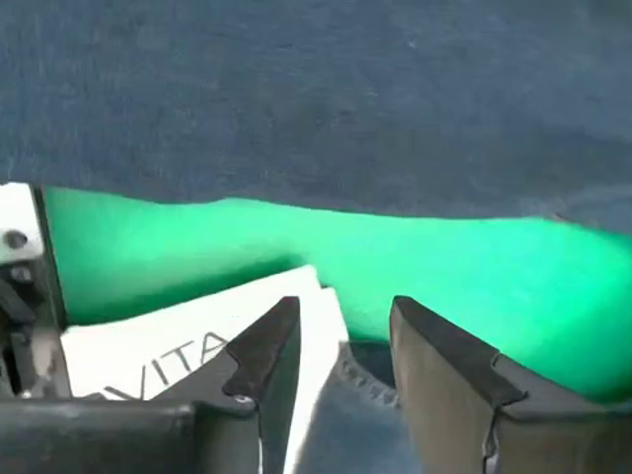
**Please estimate how far the surface at <498, 324> lies from the surface at <516, 144>. In cm, please. Format: JSON**
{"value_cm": 14.6}

**Estimate depth: the surface at <516, 144>. In cm, please. Format: JSON**
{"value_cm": 30.4}

**So how far is the surface at <578, 167> from the surface at <529, 150> (cm)? Format: JSON**
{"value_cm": 4.7}

**Tell me the distance from the viewpoint to the surface at <404, 303>. In cm, please. Format: JSON**
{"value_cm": 10.1}

**How far is the surface at <529, 150> from me, looking through this camera (cm)? Format: JSON**
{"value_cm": 30.8}

**I'm trying to figure out if the surface at <94, 77> or the surface at <578, 167> is closer to the camera. Which? Format: JSON**
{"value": "surface at <94, 77>"}

**Need depth of the surface at <498, 324> from the camera. In cm, please. Format: JSON**
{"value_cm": 35.5}

